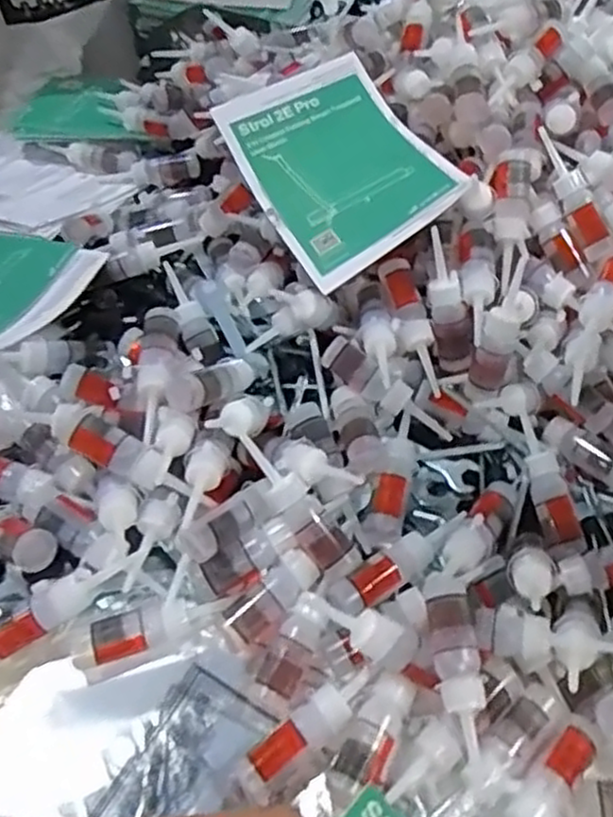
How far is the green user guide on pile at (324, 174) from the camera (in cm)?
59.9
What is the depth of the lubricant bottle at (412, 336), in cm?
55.4
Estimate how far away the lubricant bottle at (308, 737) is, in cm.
42.2
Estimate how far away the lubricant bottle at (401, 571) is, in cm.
47.2
